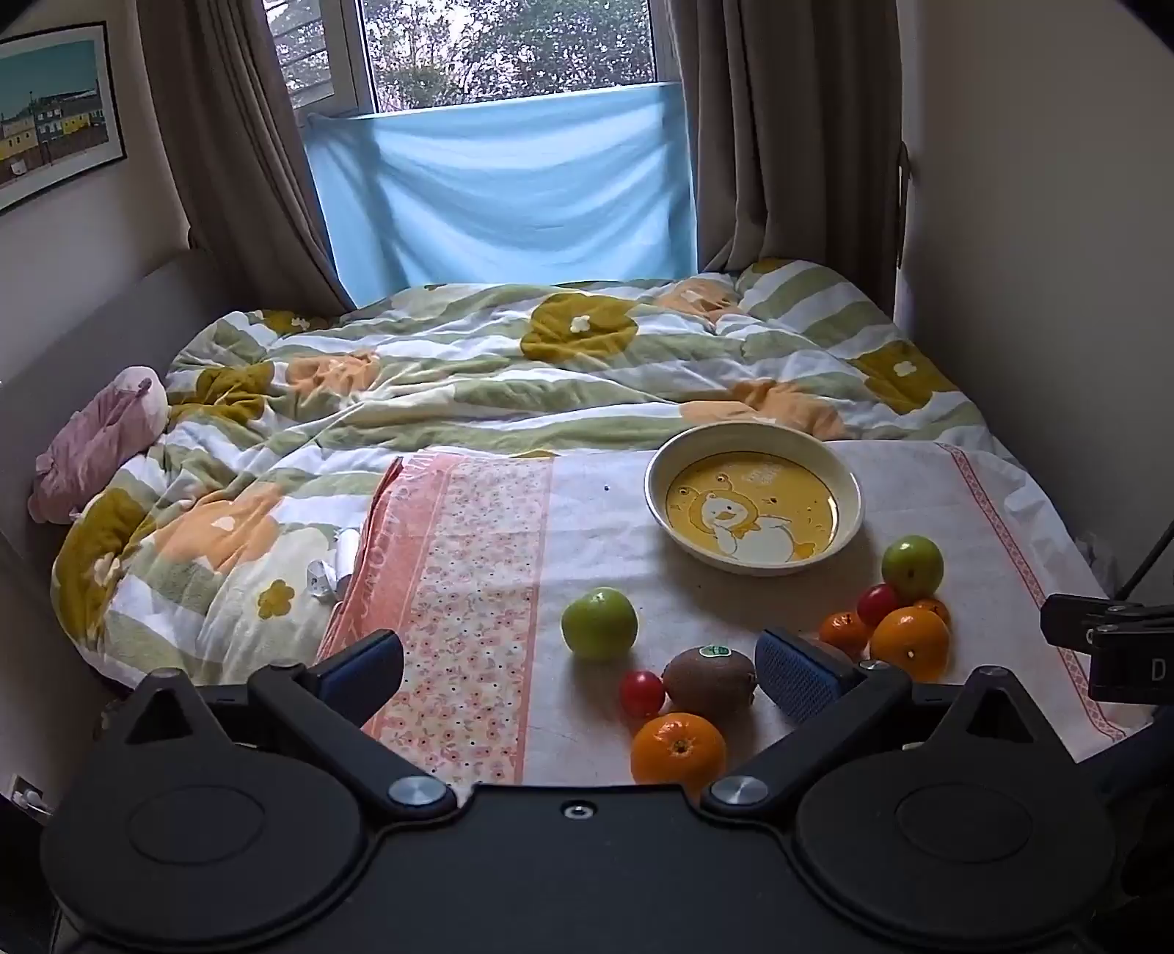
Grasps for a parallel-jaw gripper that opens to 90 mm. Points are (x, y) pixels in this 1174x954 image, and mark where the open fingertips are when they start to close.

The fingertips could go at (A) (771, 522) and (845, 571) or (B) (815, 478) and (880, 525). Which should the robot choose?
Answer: A

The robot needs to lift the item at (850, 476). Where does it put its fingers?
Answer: [[769, 513], [858, 535]]

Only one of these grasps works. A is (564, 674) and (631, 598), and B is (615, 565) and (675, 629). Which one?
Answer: A

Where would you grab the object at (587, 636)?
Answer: [[544, 641], [656, 627]]

